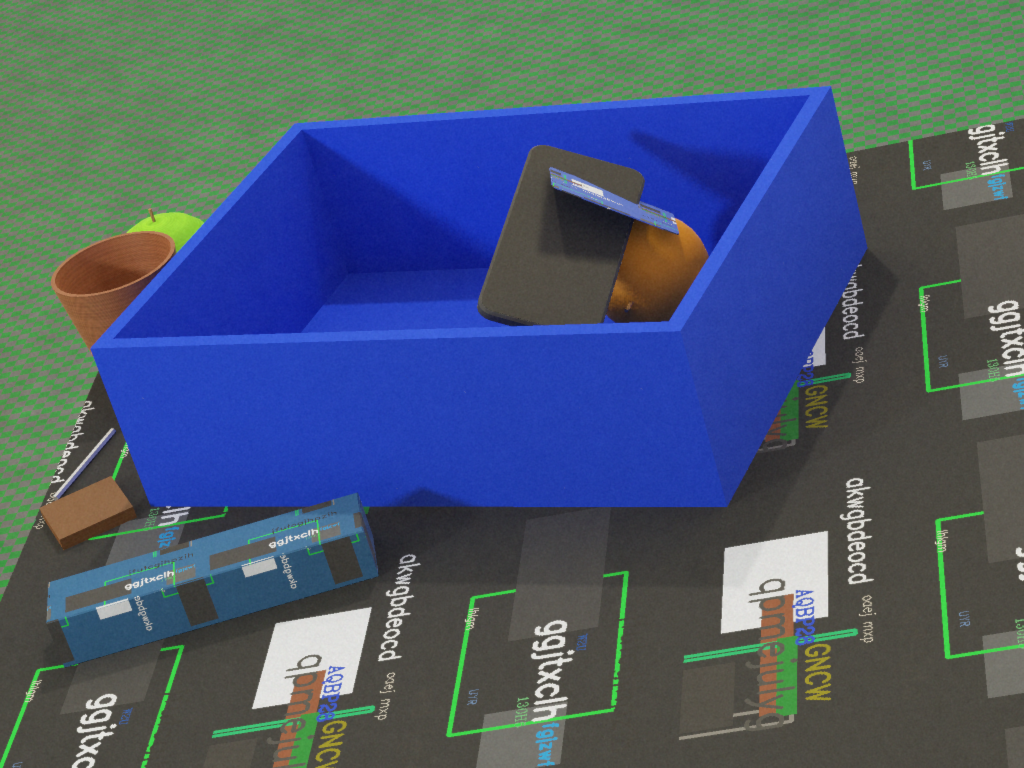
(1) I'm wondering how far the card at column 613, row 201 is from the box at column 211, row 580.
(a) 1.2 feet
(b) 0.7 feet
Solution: (a)
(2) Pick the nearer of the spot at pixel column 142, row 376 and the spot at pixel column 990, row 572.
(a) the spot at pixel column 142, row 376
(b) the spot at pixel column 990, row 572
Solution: (b)
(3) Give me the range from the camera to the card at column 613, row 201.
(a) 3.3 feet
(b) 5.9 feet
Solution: (b)
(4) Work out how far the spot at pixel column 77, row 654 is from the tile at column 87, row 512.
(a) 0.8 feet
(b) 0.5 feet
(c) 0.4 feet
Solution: (b)
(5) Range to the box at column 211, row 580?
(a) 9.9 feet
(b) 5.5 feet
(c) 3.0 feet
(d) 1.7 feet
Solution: (b)
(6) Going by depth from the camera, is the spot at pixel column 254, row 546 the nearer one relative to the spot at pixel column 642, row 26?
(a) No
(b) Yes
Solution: (b)
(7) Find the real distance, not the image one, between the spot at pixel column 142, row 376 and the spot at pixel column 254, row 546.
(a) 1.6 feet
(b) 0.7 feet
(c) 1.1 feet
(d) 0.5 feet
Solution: (d)
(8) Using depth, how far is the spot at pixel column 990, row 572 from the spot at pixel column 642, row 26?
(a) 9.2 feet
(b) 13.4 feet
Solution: (a)
